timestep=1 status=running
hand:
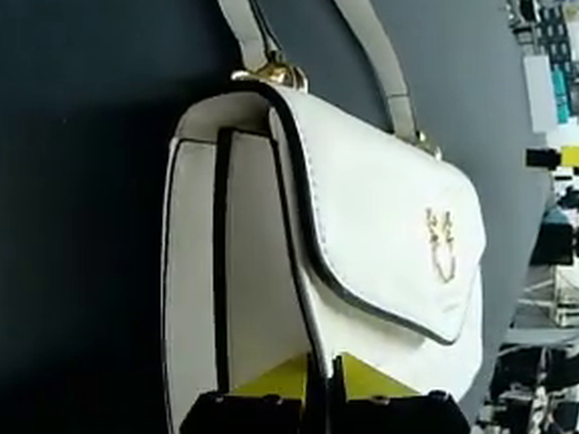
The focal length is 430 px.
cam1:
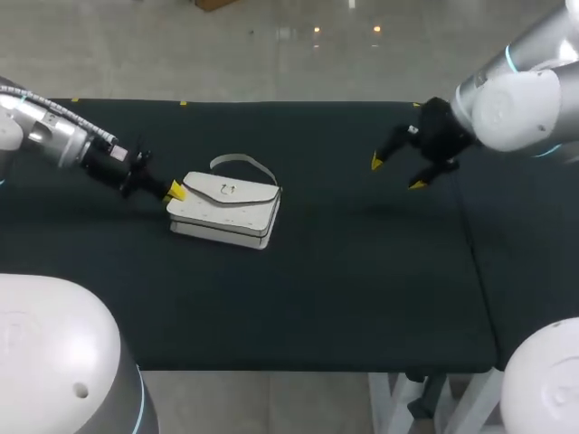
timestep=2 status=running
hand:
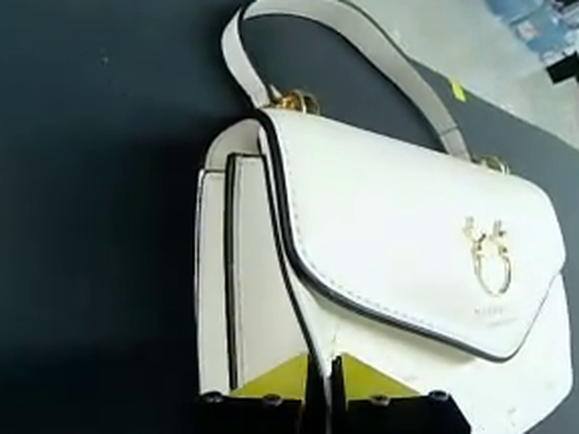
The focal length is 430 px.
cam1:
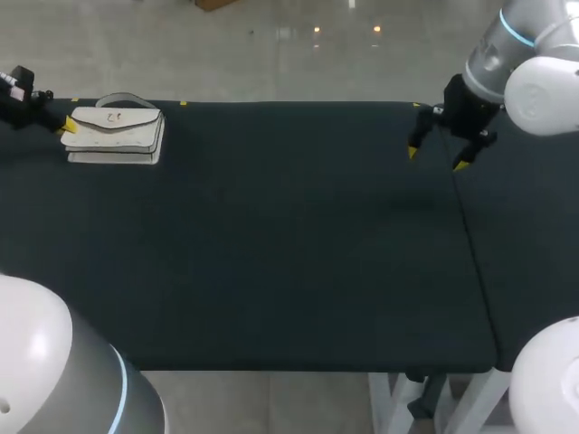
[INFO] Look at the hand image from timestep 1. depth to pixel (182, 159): 12.9 cm
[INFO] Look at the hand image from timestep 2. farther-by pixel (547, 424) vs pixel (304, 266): 16.5 cm
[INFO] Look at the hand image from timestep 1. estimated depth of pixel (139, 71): 13.2 cm
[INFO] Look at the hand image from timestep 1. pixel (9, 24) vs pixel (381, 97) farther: pixel (381, 97)
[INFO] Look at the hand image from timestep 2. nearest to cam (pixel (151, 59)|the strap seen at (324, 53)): pixel (151, 59)
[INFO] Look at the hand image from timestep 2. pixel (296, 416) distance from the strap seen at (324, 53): 20.8 cm
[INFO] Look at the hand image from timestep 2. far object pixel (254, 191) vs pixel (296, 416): pixel (254, 191)
